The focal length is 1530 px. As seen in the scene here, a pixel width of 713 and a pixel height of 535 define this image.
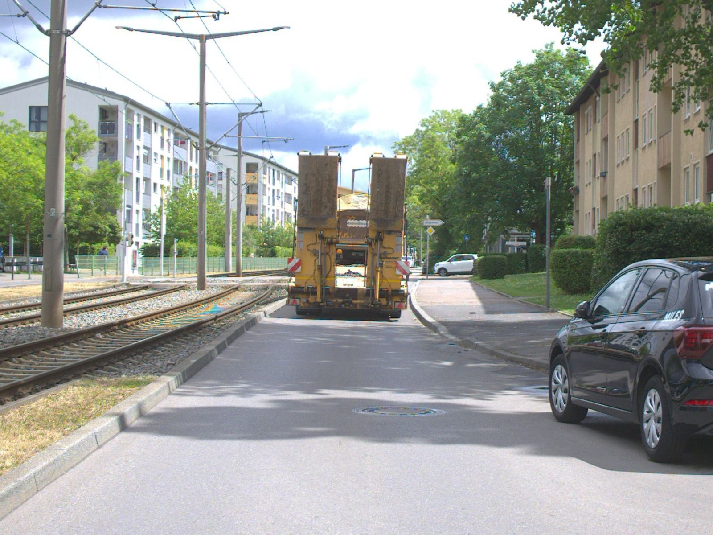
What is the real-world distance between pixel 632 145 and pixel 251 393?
53.6 meters

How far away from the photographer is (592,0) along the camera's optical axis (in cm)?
2240

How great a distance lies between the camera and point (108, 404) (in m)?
13.7

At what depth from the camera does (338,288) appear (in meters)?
31.8

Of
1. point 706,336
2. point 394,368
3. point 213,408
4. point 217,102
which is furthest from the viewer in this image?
point 217,102

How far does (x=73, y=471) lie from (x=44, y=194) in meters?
63.4

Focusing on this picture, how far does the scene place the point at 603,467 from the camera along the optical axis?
10.7 m

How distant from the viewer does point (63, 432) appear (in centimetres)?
1171

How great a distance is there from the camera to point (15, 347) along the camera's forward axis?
23.5 meters

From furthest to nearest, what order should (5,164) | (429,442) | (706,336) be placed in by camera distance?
(5,164)
(429,442)
(706,336)

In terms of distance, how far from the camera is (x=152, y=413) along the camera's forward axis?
13.1 meters

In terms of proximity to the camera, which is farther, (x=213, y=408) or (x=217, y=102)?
(x=217, y=102)

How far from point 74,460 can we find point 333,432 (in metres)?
2.99

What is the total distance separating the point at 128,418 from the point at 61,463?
8.17ft

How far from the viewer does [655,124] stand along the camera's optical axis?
5861 centimetres

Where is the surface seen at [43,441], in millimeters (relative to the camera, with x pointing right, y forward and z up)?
(-2296, 11215, -1264)

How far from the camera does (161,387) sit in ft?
49.9

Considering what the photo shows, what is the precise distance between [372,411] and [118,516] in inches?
229

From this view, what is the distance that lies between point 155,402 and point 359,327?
15.9 metres

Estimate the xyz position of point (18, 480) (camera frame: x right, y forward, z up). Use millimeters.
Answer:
(-2026, 9161, -1269)

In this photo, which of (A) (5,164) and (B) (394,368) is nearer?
(B) (394,368)

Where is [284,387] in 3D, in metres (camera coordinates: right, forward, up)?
(-0.79, 16.64, -1.30)

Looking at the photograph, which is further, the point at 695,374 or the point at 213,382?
the point at 213,382
